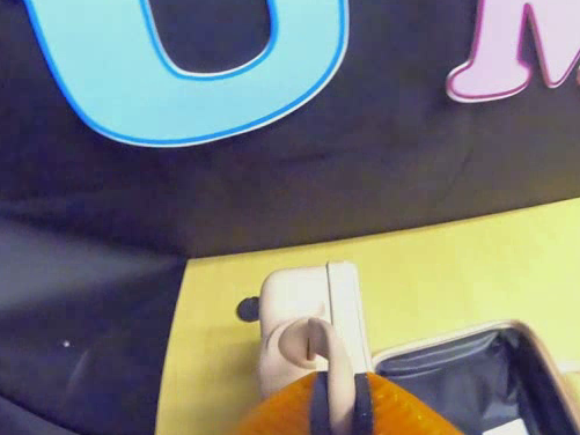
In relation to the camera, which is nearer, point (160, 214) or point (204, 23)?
point (204, 23)

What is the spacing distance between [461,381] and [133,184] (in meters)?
0.504

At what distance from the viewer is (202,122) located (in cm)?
37.6

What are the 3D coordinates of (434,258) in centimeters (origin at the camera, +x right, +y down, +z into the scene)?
(24.2, 8.1, 58.7)

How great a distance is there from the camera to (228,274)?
25.54 inches

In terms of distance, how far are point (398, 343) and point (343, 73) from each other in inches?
16.23

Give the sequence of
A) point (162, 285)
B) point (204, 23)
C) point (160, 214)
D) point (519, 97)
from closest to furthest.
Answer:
point (204, 23) → point (519, 97) → point (160, 214) → point (162, 285)

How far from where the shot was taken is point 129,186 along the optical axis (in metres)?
0.453

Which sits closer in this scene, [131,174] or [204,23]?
[204,23]

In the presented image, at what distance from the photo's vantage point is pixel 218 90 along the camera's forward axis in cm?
35.3

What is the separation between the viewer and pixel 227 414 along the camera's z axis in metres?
0.447

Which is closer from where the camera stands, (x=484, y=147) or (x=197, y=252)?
(x=484, y=147)

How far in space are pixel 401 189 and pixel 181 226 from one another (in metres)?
0.334

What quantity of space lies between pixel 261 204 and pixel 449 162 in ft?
0.905

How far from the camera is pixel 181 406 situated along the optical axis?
0.465 metres

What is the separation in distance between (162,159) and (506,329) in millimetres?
488

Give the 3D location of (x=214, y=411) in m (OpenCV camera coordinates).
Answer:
(-0.116, 0.310, 0.453)

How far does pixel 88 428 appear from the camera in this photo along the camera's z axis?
0.521 meters

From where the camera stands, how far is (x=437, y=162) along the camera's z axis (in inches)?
18.93

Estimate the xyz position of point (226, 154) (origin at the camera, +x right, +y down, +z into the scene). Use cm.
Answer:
(-7.9, -8.6, 44.2)

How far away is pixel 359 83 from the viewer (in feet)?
1.248

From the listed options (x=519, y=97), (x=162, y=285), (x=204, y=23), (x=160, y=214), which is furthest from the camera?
(x=162, y=285)

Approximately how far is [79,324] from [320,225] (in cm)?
48.1
